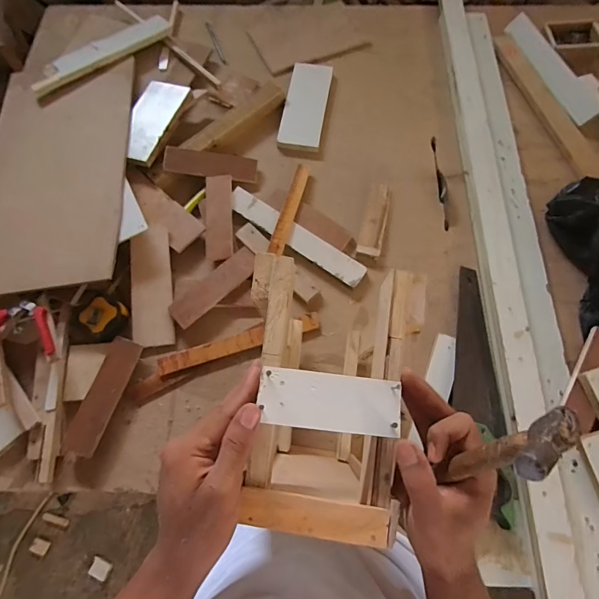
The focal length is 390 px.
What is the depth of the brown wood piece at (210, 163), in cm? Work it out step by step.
Opposite edges: (163, 158), (257, 172)
True size ≈ 20.5 cm
Size in pixels = √((257 − 163)² + (172 − 158)²) = 95 px
Distance from the camera = focal length × true size ÷ size in pixels = 390 × 20.5 ÷ 95 = 84.2 cm
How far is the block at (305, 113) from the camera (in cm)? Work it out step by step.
Opposite edges: (312, 64), (297, 149)
True size ≈ 20.6 cm
Size in pixels = √((312 − 297)² + (149 − 64)²) = 86 px
Distance from the camera = focal length × true size ÷ size in pixels = 390 × 20.6 ÷ 86 = 93.4 cm
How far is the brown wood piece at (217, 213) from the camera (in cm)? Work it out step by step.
Opposite edges: (216, 175), (219, 261)
True size ≈ 17.8 cm
Size in pixels = √((219 − 216)² + (261 − 175)²) = 86 px
Distance from the camera = focal length × true size ÷ size in pixels = 390 × 17.8 ÷ 86 = 80.7 cm
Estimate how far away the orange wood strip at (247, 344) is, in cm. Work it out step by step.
Opposite edges: (157, 368), (317, 318)
True size ≈ 30.9 cm
Size in pixels = √((317 − 157)² + (368 − 318)²) = 168 px
Distance from the camera = focal length × true size ÷ size in pixels = 390 × 30.9 ÷ 168 = 71.7 cm
